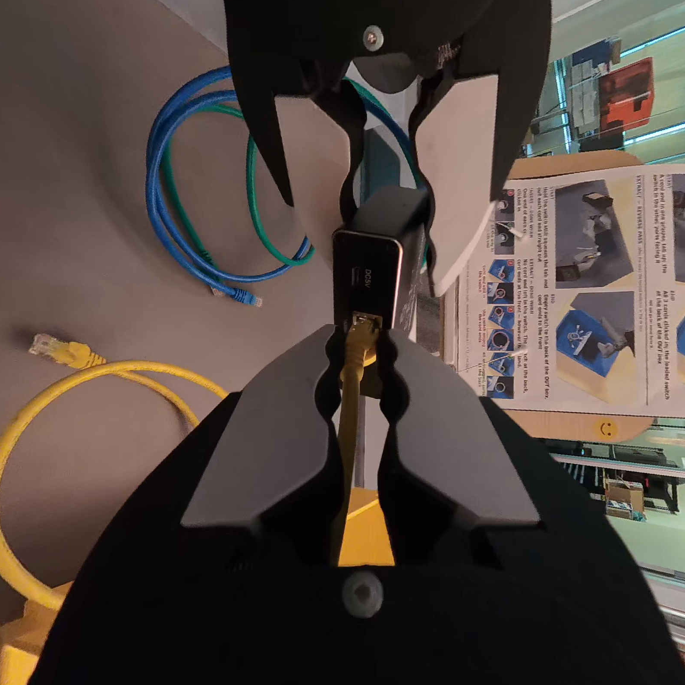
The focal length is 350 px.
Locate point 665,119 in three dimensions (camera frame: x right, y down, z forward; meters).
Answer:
(3.788, -2.606, 3.849)

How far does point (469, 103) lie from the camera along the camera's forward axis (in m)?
0.110

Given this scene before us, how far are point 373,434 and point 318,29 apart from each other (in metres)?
0.480

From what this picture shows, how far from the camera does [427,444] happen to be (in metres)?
0.078

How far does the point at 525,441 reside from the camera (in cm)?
7.7

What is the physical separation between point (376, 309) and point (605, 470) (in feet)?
19.936

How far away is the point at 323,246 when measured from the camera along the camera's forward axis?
0.531ft

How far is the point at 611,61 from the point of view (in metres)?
2.599

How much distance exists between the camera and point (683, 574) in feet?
9.139

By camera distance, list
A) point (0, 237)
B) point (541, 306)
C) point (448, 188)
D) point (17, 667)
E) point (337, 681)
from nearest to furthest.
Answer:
point (337, 681) → point (448, 188) → point (17, 667) → point (0, 237) → point (541, 306)

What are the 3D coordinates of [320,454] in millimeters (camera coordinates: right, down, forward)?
(-4, 25, 77)

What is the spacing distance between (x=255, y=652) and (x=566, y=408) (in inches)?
17.06

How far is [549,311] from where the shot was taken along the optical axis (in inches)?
15.55

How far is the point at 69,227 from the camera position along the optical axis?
247mm

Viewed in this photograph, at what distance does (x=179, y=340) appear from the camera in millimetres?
300

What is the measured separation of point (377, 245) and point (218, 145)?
0.286m

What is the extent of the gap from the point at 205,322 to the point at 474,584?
0.309m

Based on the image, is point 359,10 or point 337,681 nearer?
point 337,681

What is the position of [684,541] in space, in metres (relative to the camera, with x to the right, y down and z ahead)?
(3.548, 2.055, 3.263)

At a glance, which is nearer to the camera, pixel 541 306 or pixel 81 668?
pixel 81 668

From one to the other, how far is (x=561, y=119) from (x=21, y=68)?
15.105ft

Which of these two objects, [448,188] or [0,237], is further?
[0,237]

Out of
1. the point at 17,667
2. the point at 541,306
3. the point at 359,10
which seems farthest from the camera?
the point at 541,306
